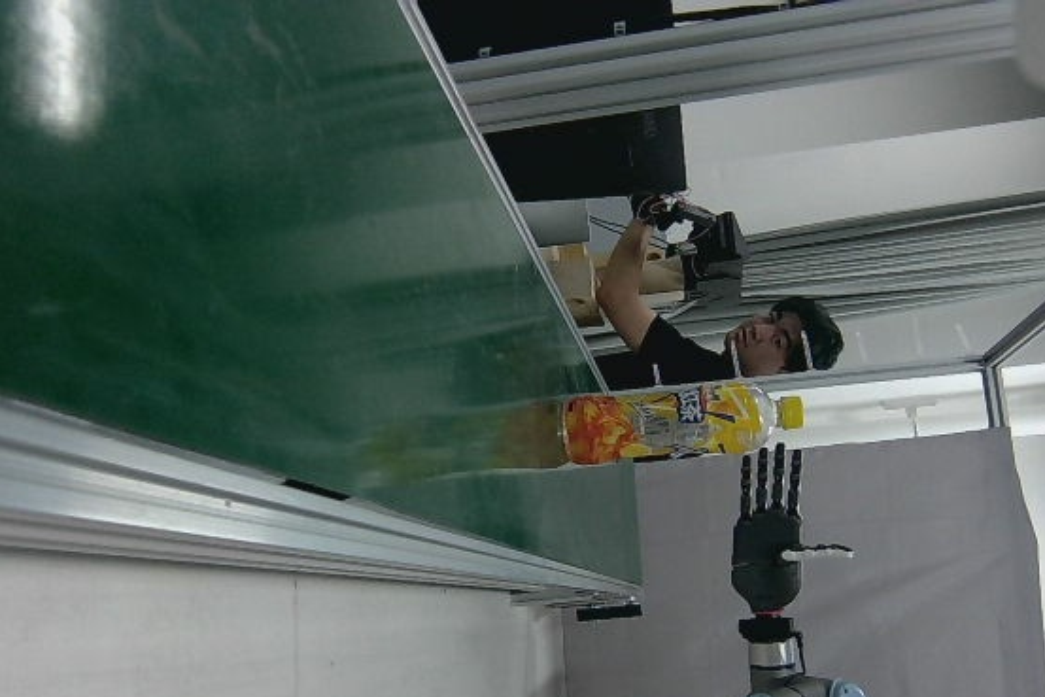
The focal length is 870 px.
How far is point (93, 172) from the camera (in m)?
0.186
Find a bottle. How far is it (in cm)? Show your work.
Pixel: (658, 424)
Edges: (679, 388), (685, 456)
Size in the image = sqrt((685 - 679)^2 + (456 - 388)^2) = 68 px
True size ≈ 6.4 cm
Depth = focal length * true size / size in the image = 870 * 6.4 / 68 = 81.9 cm
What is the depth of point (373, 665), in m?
0.830
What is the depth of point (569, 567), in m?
0.795
